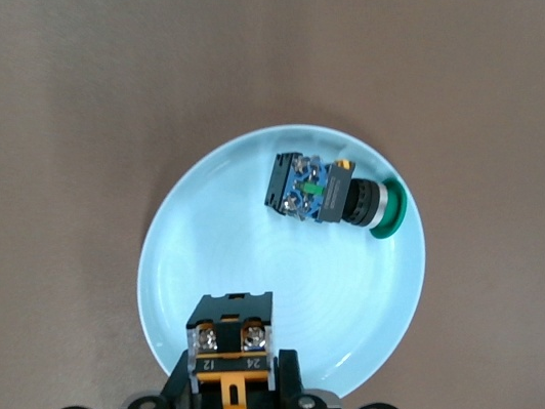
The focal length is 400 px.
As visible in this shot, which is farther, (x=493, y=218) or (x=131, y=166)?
(x=493, y=218)

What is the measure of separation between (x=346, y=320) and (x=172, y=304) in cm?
12.1

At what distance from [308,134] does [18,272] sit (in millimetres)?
178

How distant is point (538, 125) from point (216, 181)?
0.823ft

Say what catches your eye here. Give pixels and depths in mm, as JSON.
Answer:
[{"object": "pale blue plate", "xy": [190, 250], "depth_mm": 234}, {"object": "orange switch", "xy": [231, 366], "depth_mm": 127}]

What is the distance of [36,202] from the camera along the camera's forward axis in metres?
0.208

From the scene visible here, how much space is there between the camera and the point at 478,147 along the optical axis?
292mm

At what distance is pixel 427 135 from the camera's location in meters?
0.277

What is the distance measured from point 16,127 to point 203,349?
0.156 m

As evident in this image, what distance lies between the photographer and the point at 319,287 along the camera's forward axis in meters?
0.265

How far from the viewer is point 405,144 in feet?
0.895

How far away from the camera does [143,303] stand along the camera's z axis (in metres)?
0.216

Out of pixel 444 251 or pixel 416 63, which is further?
pixel 444 251

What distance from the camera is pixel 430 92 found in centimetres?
27.3

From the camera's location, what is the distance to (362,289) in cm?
27.6

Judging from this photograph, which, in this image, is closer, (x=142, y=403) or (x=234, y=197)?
(x=142, y=403)

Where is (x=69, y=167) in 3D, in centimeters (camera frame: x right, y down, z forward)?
(-10.9, -2.0, 21.1)

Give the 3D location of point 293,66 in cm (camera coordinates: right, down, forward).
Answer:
(1.2, -8.3, 24.2)
